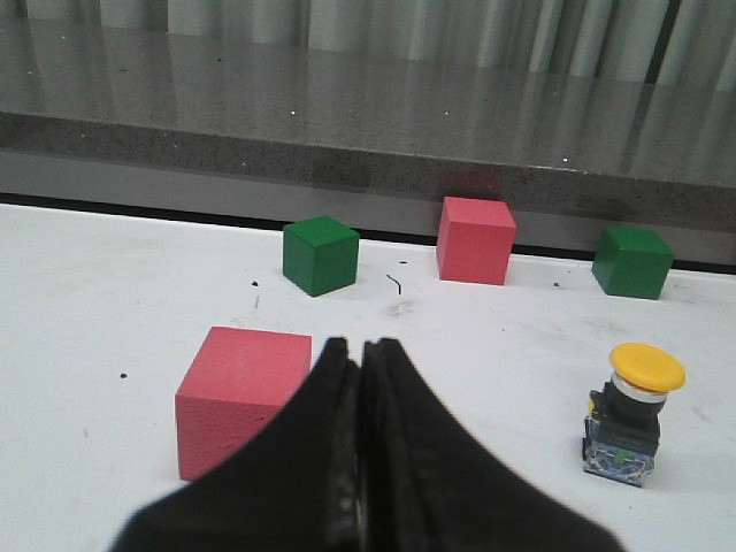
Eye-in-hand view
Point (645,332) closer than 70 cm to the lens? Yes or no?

yes

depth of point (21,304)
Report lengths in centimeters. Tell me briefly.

The estimated depth of point (21,304) from the camera is 43.4 cm.

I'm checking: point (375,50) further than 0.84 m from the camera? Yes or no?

yes

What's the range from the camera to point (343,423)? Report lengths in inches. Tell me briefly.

Measured from the camera, point (343,423) is 3.3 in away.

